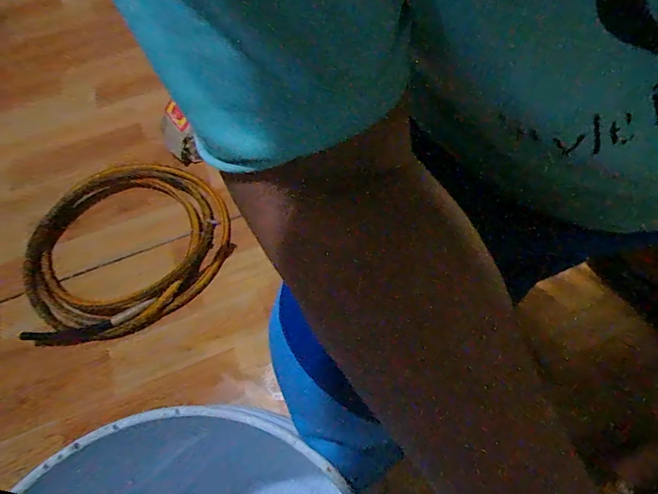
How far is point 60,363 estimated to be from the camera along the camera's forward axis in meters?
0.642

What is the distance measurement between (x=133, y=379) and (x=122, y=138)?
0.462 meters

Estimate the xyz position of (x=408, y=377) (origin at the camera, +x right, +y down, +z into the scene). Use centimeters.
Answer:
(5.7, 9.2, 28.8)

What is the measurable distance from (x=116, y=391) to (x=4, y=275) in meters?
0.322

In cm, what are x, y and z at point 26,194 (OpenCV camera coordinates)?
(-57.5, -10.1, 83.4)

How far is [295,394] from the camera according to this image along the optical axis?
0.930ft

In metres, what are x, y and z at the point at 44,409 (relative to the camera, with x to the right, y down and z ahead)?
(-0.407, 0.234, 0.626)

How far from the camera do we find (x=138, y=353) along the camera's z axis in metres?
0.649

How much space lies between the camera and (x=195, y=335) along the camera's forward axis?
656 mm

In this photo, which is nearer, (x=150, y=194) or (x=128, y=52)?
(x=150, y=194)

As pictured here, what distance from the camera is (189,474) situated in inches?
19.50

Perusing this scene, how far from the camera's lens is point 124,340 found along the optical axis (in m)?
0.650

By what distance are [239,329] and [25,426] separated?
0.318m

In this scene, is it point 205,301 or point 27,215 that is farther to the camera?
point 27,215

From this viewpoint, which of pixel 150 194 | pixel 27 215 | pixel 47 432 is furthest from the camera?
pixel 27 215

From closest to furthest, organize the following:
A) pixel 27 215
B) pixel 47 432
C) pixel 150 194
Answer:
1. pixel 47 432
2. pixel 150 194
3. pixel 27 215

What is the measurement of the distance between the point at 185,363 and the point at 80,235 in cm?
30.0

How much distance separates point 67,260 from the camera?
73.4 centimetres

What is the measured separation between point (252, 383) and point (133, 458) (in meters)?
0.185

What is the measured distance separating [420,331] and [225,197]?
537mm

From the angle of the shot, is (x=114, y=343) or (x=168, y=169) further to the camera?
(x=168, y=169)

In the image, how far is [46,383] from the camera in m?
0.635

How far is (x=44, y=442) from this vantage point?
0.613 metres
